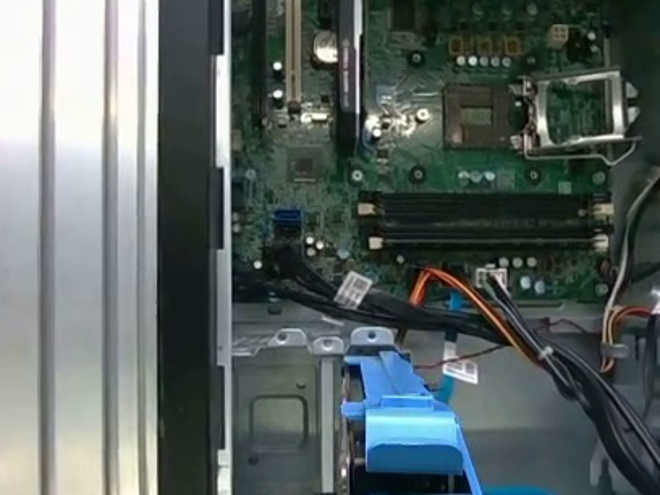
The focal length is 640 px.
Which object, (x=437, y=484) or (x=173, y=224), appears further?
(x=173, y=224)

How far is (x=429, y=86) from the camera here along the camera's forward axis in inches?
16.23

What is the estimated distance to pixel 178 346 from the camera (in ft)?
0.783

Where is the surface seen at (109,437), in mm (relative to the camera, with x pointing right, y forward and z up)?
(-140, 406, -121)

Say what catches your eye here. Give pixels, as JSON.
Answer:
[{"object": "cables", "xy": [521, 342]}]

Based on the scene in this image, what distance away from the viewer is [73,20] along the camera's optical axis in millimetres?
431

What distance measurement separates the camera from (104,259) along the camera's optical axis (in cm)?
41.7

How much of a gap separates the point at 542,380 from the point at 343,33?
0.829 ft

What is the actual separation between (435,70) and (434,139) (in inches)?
1.78

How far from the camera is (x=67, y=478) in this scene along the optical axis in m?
0.402

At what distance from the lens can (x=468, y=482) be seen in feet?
0.384

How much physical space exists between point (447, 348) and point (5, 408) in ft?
0.913

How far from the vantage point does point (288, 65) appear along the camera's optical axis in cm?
39.6

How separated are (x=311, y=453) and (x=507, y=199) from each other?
20.4 centimetres

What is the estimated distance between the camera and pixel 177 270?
241mm

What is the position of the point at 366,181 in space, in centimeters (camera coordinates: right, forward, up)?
(2.3, 40.6, 4.1)

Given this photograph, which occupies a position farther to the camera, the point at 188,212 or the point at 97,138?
the point at 97,138

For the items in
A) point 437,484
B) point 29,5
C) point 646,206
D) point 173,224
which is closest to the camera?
point 437,484
